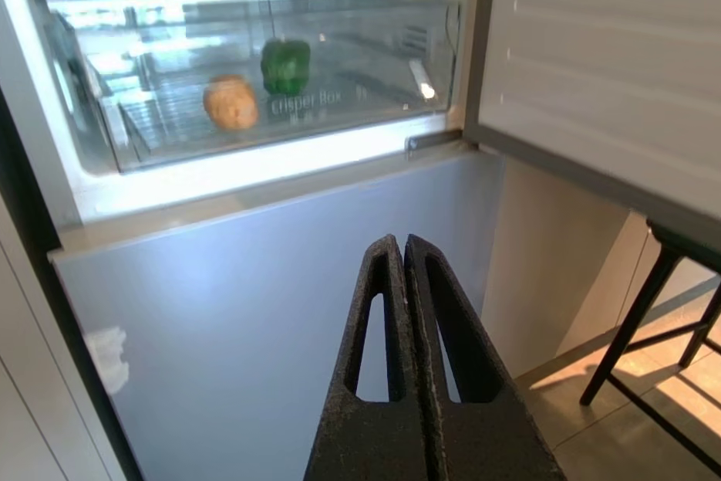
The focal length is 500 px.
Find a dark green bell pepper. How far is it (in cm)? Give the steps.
Location: (284, 63)
Endpoints: (283, 94), (286, 40)
Span in pixels = sqrt((286 - 283)^2 + (94 - 40)^2) = 54 px
Physical span: about 6.2 cm
Depth = focal length * physical span / span in pixels = 500 * 6.2 / 54 = 57.4 cm
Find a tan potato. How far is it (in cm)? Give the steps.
Location: (230, 96)
Endpoints: (230, 75), (230, 129)
Span in pixels = 129 - 75 = 54 px
Physical span: about 6.1 cm
Depth = focal length * physical span / span in pixels = 500 * 6.1 / 54 = 56.5 cm
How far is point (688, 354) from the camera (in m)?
1.431
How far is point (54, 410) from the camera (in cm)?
67.8
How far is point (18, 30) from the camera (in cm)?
45.4
